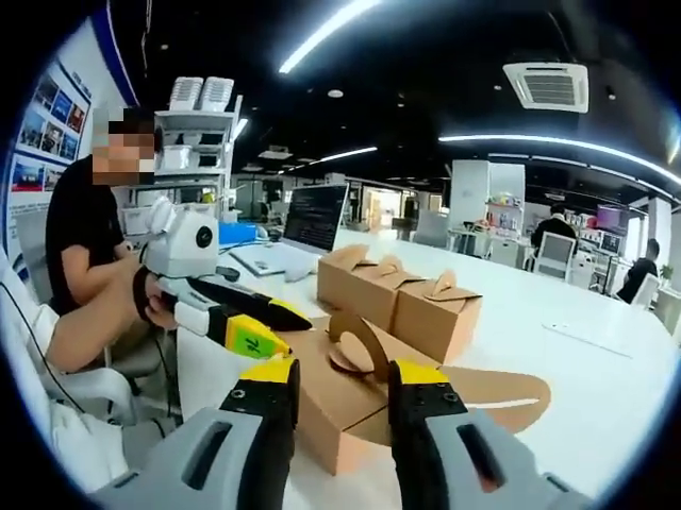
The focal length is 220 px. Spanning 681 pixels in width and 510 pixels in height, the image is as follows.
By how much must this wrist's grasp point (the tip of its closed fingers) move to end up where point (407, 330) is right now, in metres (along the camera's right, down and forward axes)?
(0.078, 0.050, 0.167)

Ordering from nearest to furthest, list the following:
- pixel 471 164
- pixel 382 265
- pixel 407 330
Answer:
pixel 407 330 → pixel 382 265 → pixel 471 164

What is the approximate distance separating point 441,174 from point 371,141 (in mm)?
1957

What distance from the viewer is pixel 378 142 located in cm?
452.4

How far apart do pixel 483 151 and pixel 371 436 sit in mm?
5525

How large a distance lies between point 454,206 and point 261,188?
491.0 centimetres

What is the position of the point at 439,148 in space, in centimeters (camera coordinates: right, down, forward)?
(216.1, -242.5, 428.6)

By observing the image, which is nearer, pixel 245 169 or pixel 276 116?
pixel 276 116

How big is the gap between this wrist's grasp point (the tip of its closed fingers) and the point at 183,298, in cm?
14.4

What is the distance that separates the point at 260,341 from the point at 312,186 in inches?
30.03

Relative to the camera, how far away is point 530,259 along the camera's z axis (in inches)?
81.96

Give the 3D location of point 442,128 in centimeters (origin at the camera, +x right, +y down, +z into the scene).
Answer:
(177.8, -231.8, 329.0)

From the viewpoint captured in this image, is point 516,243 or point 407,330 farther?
point 516,243

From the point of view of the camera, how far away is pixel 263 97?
8.791 feet

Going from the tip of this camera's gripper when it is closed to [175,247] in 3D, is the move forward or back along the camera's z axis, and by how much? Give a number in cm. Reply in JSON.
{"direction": "forward", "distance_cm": 3.5}

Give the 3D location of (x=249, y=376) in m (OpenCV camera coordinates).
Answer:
(-0.041, 0.053, 0.081)

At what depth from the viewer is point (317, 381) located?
0.124 metres

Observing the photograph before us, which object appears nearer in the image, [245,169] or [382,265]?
[382,265]

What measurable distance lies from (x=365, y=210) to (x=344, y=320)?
17.669ft

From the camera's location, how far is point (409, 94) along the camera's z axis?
2.438m

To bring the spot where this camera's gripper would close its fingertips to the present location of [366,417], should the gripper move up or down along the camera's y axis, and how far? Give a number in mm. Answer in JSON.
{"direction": "down", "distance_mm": 27}

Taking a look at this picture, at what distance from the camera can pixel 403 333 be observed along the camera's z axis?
0.978 ft

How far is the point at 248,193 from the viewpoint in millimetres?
5461

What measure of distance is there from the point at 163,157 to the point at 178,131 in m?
0.570

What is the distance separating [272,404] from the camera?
0.064 metres

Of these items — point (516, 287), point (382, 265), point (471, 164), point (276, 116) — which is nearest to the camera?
point (382, 265)

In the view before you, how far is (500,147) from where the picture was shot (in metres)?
3.446
